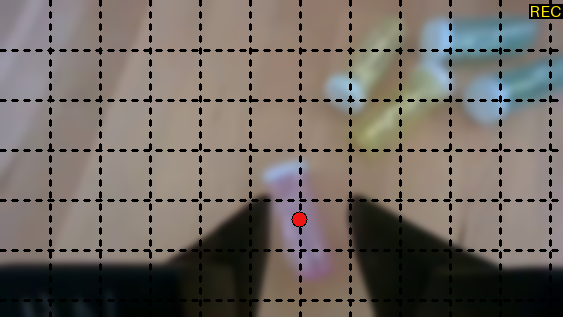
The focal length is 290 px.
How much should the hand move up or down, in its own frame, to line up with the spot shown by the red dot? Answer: Down by 1.3 inches.
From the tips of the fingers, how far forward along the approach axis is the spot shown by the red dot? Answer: 1.8 inches.
